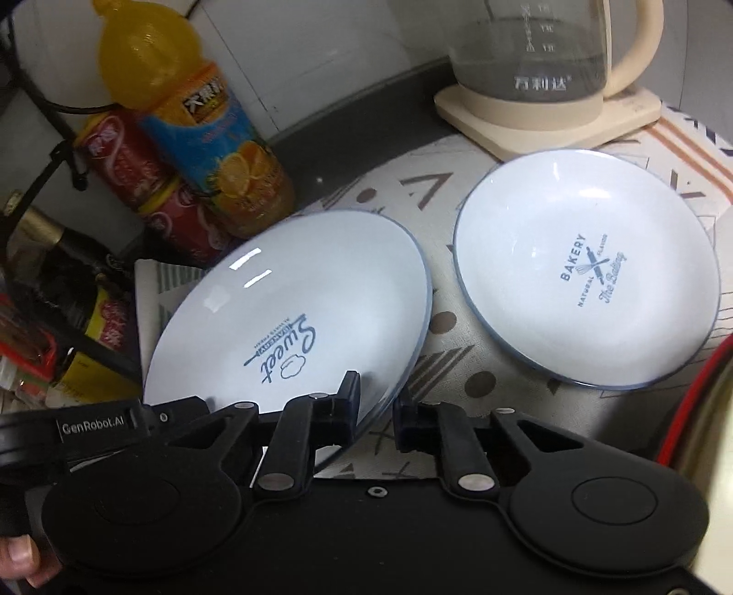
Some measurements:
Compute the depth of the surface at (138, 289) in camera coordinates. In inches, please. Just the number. 9.3
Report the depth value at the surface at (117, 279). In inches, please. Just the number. 10.0
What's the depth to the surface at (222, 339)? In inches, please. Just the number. 8.6
